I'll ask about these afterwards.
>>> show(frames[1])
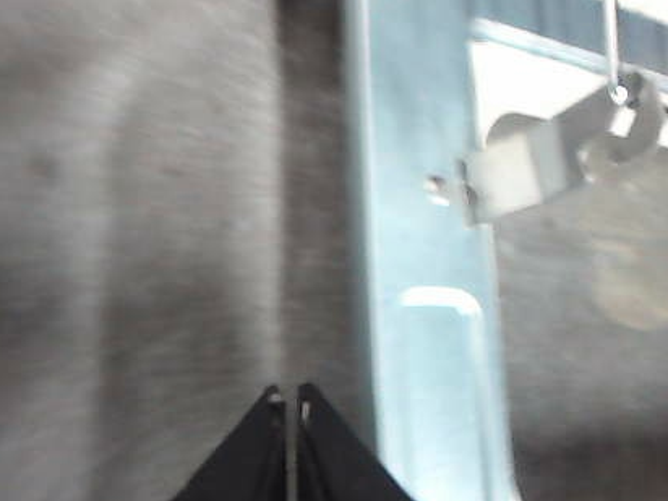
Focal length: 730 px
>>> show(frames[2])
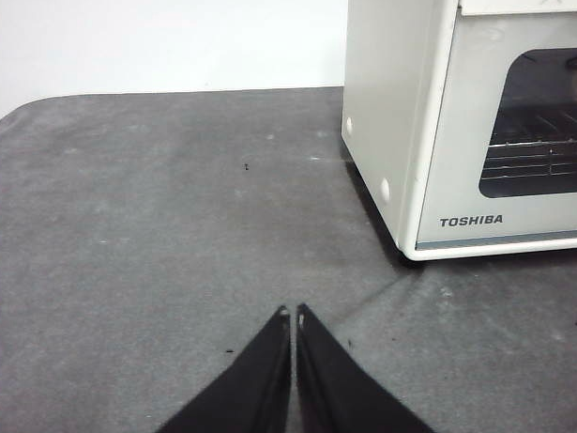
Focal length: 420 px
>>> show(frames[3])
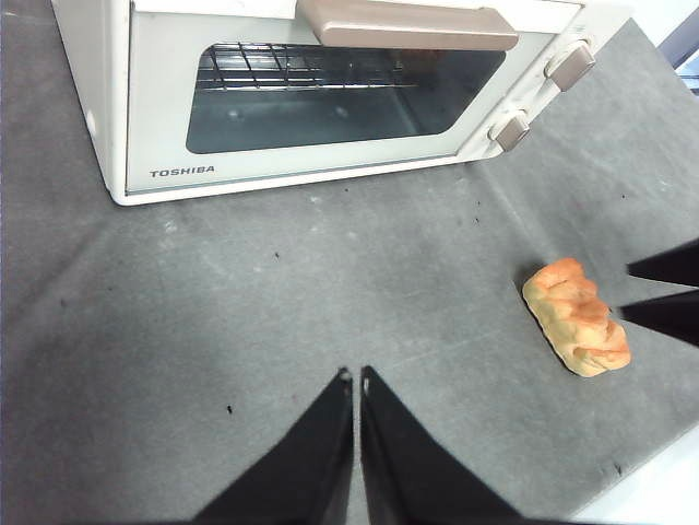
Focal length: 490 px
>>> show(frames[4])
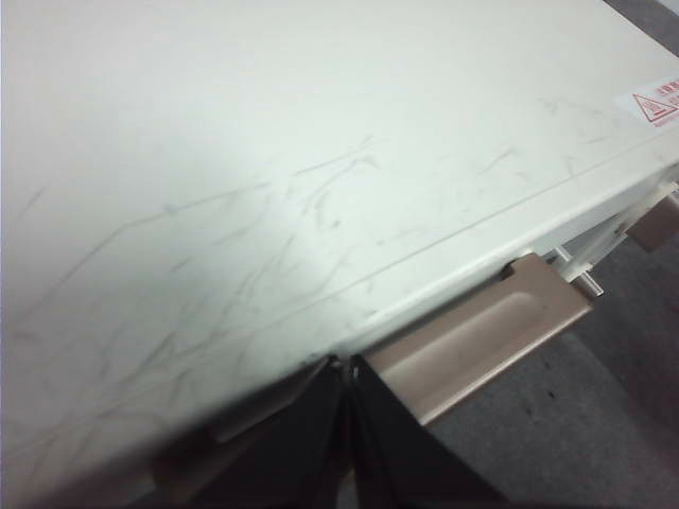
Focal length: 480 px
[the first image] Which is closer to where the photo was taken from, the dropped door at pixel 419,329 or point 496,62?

the dropped door at pixel 419,329

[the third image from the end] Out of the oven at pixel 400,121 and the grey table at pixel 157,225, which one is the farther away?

the grey table

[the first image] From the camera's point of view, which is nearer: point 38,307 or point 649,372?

point 38,307

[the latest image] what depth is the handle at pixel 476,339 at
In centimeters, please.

roughly 14.8 cm

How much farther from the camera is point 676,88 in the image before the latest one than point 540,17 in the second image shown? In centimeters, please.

66.4 cm

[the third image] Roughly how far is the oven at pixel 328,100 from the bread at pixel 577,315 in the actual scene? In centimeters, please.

roughly 29.4 cm

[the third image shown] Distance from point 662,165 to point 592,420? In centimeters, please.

roughly 45.0 cm

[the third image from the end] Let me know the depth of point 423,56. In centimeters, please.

roughly 22.4 cm

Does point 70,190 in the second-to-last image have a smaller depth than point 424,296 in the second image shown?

no

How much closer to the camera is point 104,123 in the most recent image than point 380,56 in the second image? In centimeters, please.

15.0 cm

